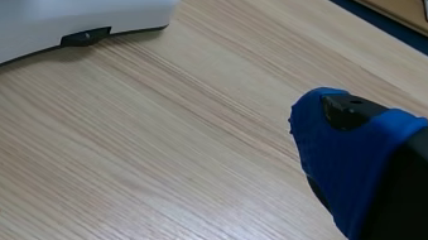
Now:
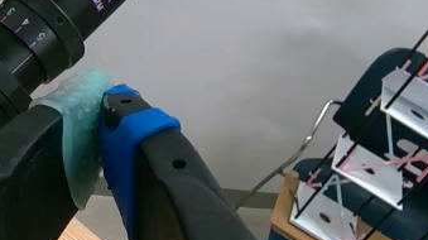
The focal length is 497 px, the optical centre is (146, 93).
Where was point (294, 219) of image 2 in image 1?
out of view
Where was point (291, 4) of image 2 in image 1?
out of view
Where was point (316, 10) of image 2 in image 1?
out of view
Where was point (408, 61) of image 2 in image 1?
out of view
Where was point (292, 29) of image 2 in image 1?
out of view
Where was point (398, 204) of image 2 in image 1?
out of view
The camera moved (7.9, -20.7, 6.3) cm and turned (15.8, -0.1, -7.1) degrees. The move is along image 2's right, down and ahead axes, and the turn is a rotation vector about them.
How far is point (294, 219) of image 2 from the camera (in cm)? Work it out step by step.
Match in image 1: out of view, so can't triangulate
Depth ≈ 106.3 cm
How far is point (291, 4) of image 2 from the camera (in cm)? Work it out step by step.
Match in image 1: out of view, so can't triangulate
Depth ≈ 117.3 cm
